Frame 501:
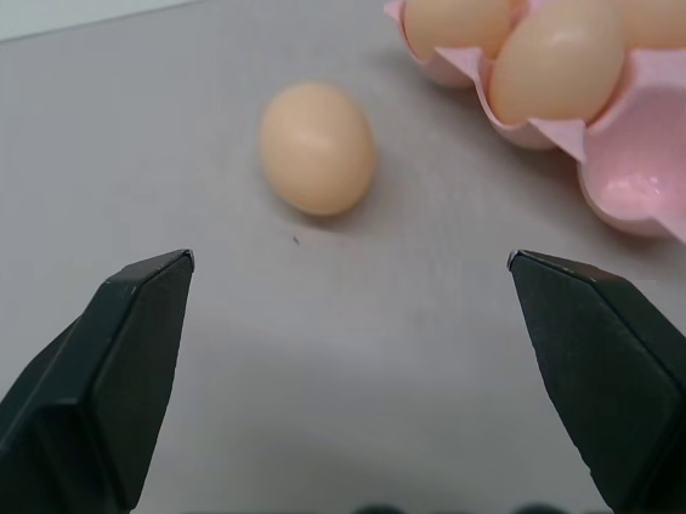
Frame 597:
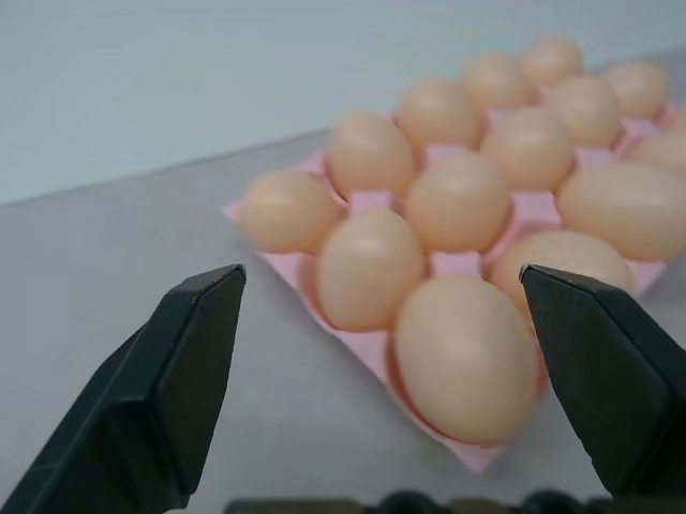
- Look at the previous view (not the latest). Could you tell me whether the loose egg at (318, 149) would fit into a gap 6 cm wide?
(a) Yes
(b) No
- (a)
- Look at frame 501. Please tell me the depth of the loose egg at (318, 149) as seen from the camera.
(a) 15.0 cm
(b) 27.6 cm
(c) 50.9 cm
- (a)
